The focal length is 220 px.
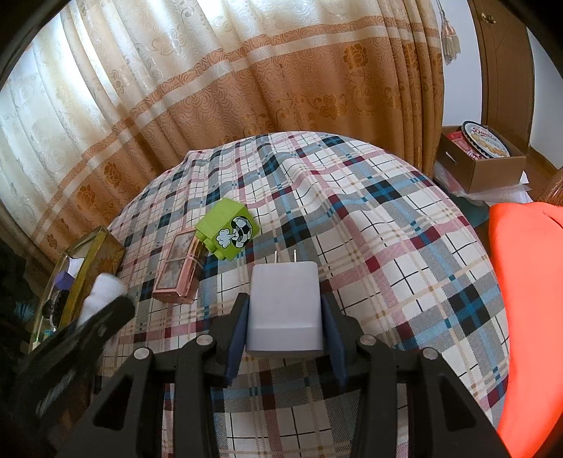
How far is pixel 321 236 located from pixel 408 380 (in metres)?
0.11

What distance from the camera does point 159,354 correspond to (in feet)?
0.22

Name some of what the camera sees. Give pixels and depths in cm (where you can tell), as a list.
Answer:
- green toy block (229,234): 16.5 cm
- cardboard box (482,158)
- pink framed case (179,269): 16.6 cm
- white charger plug (284,310): 10.5 cm
- orange cushion (528,299)

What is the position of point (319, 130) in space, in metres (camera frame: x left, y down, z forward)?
(-0.106, -0.329, 0.571)

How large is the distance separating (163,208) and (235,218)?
0.18m

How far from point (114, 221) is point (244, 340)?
1.311 ft

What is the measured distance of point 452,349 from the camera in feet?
0.24

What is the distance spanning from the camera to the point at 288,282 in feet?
0.38

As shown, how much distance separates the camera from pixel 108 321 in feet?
0.31

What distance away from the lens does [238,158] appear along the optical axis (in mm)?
283

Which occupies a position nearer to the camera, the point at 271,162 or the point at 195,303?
the point at 195,303

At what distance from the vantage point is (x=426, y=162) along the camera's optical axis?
0.60 meters

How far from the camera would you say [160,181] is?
13.68 inches

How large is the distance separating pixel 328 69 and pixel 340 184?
0.48m

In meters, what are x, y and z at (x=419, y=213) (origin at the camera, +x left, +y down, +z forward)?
(-0.096, -0.021, 0.130)

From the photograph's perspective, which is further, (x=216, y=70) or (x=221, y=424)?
(x=216, y=70)

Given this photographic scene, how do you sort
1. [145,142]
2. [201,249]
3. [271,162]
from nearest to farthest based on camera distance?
[201,249] < [271,162] < [145,142]

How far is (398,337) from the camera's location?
3.61 inches
